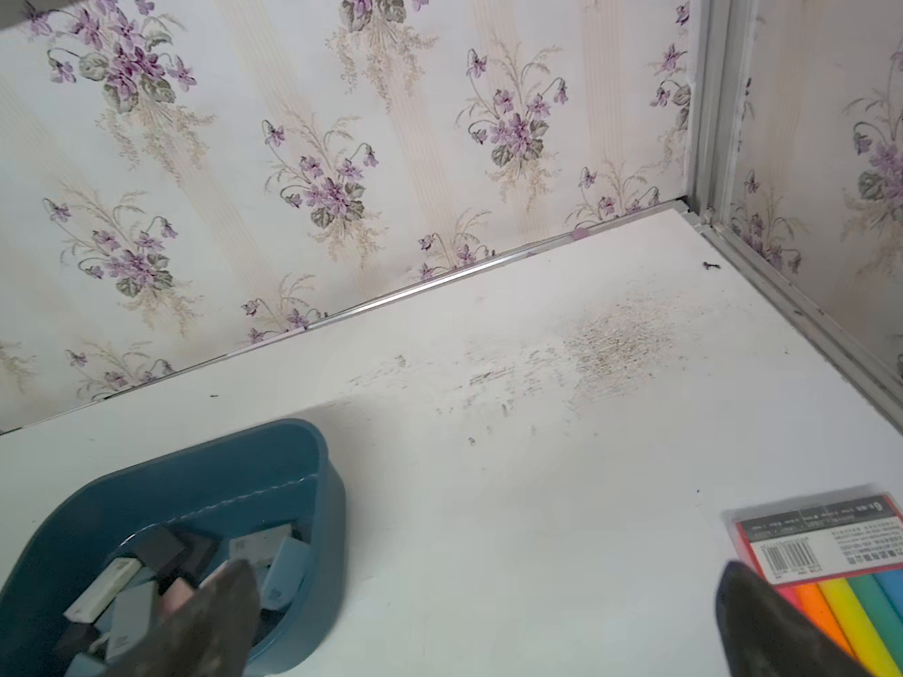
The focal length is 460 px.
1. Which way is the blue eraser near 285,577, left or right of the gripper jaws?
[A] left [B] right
A
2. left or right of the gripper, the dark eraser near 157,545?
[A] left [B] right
A
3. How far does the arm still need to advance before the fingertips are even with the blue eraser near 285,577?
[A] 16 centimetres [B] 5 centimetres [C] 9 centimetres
A
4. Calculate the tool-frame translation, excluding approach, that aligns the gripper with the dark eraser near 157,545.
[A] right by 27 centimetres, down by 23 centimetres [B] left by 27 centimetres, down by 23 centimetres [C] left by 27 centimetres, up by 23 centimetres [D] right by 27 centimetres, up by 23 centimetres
B
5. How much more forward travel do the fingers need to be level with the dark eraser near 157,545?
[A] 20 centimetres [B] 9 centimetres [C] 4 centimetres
A
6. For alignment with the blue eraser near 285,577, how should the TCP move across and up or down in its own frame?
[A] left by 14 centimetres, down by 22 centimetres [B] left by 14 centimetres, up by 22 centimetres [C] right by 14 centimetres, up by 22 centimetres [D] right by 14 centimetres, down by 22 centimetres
A
